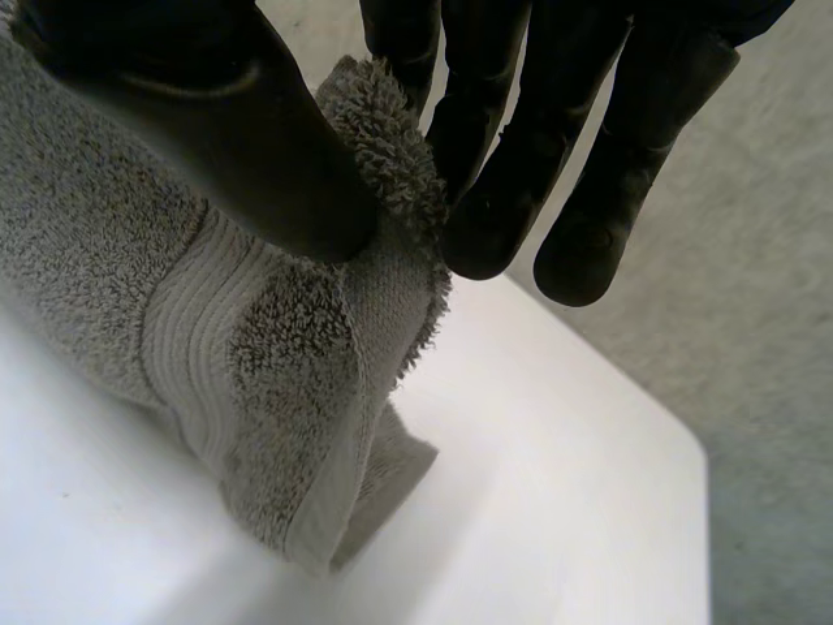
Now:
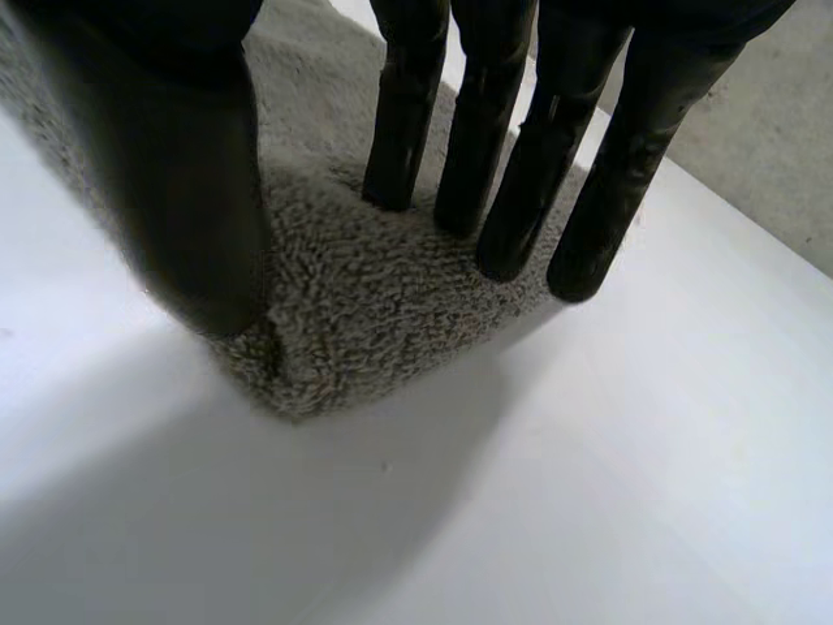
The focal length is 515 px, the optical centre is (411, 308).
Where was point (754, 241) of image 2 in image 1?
[518, 312]
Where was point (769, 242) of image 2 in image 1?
[534, 312]
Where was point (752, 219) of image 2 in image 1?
[529, 292]
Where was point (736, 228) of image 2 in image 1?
[504, 302]
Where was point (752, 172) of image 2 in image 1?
[525, 256]
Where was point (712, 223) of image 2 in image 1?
[481, 299]
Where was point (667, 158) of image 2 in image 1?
hidden
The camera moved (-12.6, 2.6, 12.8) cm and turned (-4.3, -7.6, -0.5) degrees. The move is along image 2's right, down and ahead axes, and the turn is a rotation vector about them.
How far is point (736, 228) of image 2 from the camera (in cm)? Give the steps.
Same point in image 1: (504, 302)
Lens distortion: small
With the camera's turn undone = (504, 302) rotated by (4.3, 7.6, 0.5) degrees = (577, 263)
Shift in x = 577 − 736 = -159 px
Pixels from centre = 577 − 411 = 166 px
Depth = (focal length × move right − pixels from centre × move ahead) / shift = (515 × (-12.6) − 166 × 12.8) / (-159) = (-6489 − 2124.8) / (-159) = -8613.8 / (-159) = 54.2 cm
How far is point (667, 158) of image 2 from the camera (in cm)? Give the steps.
Same point in image 1: hidden, so can't triangulate
Depth by eye ≈ 61.3 cm
